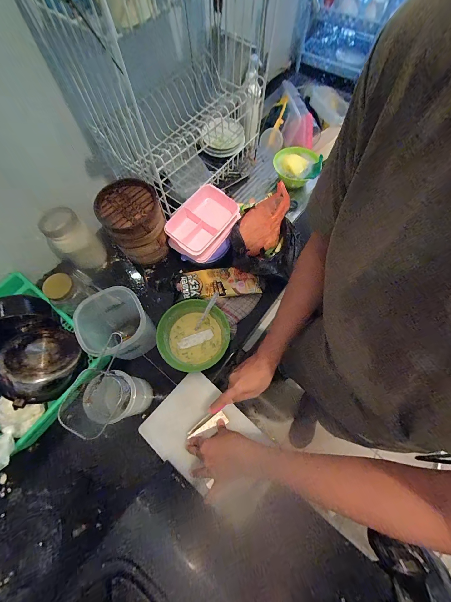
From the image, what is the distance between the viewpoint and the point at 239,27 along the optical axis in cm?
61.0

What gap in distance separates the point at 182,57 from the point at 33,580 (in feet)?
4.00

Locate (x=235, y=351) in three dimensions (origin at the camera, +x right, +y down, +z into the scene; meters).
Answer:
(0.023, 0.121, 0.577)

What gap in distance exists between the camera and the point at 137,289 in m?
0.68

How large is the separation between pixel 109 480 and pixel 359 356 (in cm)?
57.9

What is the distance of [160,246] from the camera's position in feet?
2.19

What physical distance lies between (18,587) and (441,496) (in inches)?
29.72

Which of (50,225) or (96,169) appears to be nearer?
(50,225)

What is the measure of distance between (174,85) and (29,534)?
1139 mm

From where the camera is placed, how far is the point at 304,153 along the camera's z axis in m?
0.83

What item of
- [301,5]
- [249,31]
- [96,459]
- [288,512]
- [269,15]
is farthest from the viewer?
[301,5]

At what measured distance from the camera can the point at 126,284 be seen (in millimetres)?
680

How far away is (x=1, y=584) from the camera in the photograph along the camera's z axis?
0.47m

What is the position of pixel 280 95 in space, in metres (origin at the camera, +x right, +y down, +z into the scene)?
(0.229, -0.851, 0.995)

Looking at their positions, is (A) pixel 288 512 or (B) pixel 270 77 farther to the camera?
(B) pixel 270 77

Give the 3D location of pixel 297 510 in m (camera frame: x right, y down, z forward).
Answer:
(0.143, 0.420, 0.480)

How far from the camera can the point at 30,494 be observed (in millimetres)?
533

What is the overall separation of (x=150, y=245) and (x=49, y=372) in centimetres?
36.5

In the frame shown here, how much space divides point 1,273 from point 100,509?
0.70 m

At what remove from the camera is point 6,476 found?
0.54 m

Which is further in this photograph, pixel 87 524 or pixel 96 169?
pixel 96 169

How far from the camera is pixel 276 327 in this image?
0.56 m

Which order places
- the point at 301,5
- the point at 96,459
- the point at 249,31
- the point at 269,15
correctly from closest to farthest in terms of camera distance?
1. the point at 96,459
2. the point at 249,31
3. the point at 269,15
4. the point at 301,5
